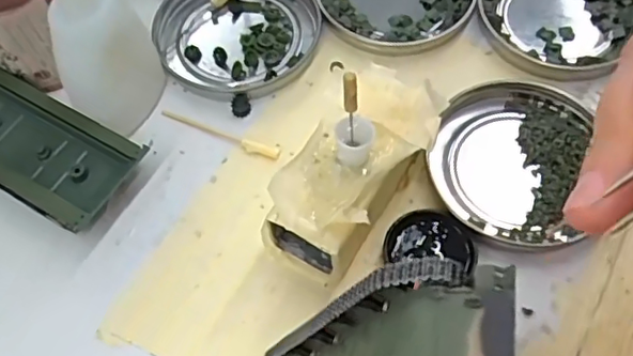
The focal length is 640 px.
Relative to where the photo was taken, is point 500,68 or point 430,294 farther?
point 500,68

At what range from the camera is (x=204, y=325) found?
248 mm

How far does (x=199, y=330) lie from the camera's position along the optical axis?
0.811ft

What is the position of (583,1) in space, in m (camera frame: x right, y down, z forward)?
(0.133, -0.088, 0.320)

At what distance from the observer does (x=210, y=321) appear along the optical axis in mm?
249

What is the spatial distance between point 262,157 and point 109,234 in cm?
7.2

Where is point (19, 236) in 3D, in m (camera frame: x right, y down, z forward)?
(-0.123, 0.024, 0.266)

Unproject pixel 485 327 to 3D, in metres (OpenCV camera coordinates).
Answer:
(0.032, 0.028, 0.120)

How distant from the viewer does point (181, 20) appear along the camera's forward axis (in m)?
0.321

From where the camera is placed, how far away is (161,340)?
0.802 ft

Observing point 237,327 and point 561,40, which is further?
point 561,40

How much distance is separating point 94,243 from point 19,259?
30 millimetres

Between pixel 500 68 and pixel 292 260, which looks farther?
pixel 500 68

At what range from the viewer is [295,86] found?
0.301 m

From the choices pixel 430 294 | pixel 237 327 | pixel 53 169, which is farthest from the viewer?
pixel 53 169

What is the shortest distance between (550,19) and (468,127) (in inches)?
3.10

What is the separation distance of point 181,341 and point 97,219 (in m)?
0.065

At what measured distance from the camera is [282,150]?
0.283 meters

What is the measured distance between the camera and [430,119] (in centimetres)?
24.8

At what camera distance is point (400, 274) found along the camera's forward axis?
13.2 cm

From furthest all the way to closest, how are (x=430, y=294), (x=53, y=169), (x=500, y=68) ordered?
(x=500, y=68), (x=53, y=169), (x=430, y=294)

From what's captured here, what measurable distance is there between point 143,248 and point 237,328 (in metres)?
0.053

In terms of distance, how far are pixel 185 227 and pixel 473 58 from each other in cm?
15.7
